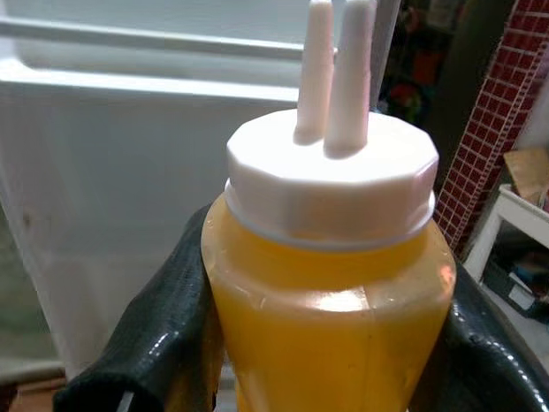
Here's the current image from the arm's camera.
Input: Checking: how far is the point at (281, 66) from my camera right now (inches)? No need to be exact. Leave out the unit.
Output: 14
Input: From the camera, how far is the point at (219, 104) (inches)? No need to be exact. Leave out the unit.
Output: 14
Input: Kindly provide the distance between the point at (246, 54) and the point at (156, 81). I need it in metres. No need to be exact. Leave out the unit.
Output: 0.09
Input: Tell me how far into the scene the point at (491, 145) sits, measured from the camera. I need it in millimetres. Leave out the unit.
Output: 1222
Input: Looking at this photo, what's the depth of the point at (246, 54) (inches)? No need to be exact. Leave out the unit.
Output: 13
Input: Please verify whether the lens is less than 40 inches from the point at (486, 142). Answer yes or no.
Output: no
